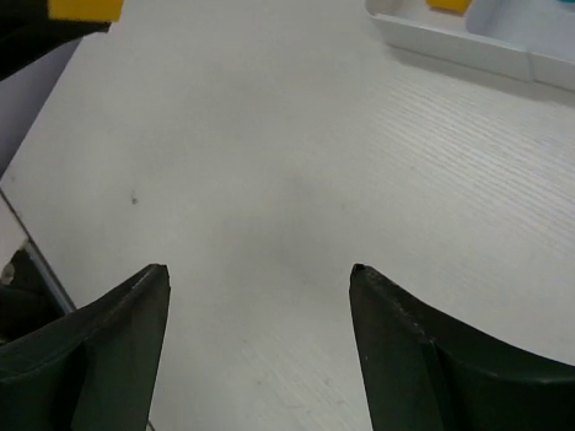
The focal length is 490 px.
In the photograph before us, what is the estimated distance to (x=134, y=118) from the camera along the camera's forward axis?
55.9 centimetres

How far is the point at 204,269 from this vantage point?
17.58 inches

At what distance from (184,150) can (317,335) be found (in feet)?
0.80

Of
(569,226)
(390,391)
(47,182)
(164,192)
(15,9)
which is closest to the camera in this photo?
(390,391)

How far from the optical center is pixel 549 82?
32.7 centimetres

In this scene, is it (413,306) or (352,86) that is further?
(352,86)

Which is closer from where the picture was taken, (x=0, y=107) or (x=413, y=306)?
(x=413, y=306)

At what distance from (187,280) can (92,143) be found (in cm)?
25.3

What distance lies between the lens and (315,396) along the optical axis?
14.26 inches

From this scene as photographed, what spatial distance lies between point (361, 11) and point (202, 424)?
0.38 m

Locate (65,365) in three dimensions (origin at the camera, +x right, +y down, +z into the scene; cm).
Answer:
(-3.5, 2.4, 7.4)

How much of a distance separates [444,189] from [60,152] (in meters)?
0.50

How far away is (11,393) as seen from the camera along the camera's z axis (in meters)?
0.06

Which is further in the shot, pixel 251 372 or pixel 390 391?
pixel 251 372

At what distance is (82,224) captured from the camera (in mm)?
560

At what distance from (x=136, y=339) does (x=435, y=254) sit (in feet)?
0.88

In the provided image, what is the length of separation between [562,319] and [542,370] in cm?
26.5

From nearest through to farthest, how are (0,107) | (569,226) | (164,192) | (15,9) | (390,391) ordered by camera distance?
(390,391) < (15,9) < (569,226) < (164,192) < (0,107)

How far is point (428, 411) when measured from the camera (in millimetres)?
81

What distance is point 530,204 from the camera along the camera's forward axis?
32.1 centimetres

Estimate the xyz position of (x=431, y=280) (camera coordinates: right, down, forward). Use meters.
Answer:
(0.099, 0.045, 0.341)

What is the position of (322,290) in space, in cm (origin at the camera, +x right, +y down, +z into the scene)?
(2.7, 5.8, 38.1)

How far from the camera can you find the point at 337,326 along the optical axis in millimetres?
367
